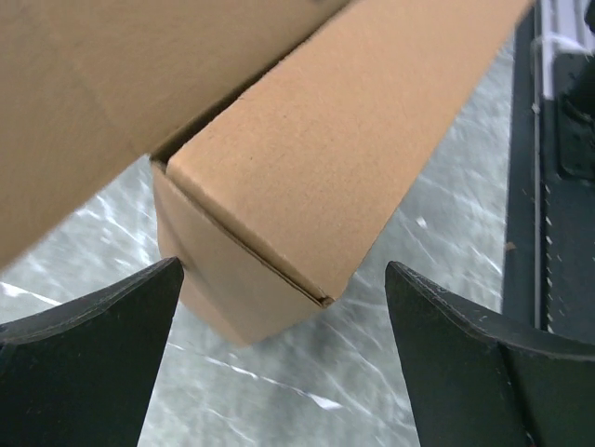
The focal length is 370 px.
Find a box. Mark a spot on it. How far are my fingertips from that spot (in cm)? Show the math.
Where the fingertips would meet: pixel (281, 269), depth ≈ 14.9 cm
Box: pixel (275, 200), depth ≈ 10.3 cm
Forward = object depth − fingertip depth = 10.3 − 14.9 = -4.6 cm
Right of the fingertips ≈ 0.0 cm
Down from the fingertips ≈ -2.5 cm
Straight-line distance = √(forward² + right² + down²) = √((-4.6)² + 0.0² + (-2.5)²) = 5.2 cm
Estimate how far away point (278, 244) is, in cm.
9.9
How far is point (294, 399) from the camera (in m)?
0.266
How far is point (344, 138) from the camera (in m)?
0.118
